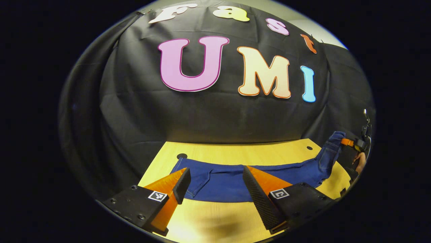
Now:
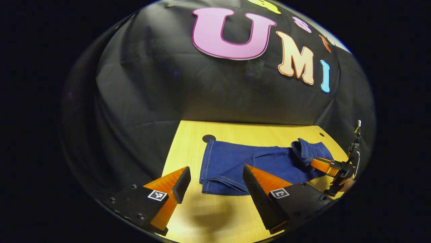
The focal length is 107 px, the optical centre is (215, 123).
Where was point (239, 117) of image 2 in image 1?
[211, 138]
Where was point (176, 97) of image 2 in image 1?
[158, 124]
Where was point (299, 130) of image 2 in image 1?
[279, 146]
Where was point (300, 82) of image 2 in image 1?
[271, 98]
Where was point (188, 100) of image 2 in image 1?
[167, 126]
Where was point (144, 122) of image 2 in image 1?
[138, 141]
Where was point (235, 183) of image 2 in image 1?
hidden
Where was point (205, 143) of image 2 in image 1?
[177, 160]
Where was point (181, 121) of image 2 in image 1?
[166, 142]
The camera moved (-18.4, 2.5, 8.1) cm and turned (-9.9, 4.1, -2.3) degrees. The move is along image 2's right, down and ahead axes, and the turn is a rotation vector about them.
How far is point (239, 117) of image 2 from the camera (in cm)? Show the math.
Match in image 1: (211, 138)
Lens distortion: small
With the camera's turn undone = (211, 138) rotated by (9.9, -4.1, 2.3) degrees = (203, 119)
Disparity in x = 203 − 239 = -36 px
Pixels from centre = 203 − 215 = -12 px
Depth = (focal length × move right − pixels from centre × move ahead) ÷ disparity = (107 × (-18.4) − (-12) × 8.1) ÷ (-36) = (-1968.8 − (-97.2)) ÷ (-36) = -1871.6 ÷ (-36) = 52.0 cm
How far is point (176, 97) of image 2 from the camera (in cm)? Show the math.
Match in image 1: (158, 124)
Lens distortion: too large to triangulate
Depth ≈ 42.0 cm
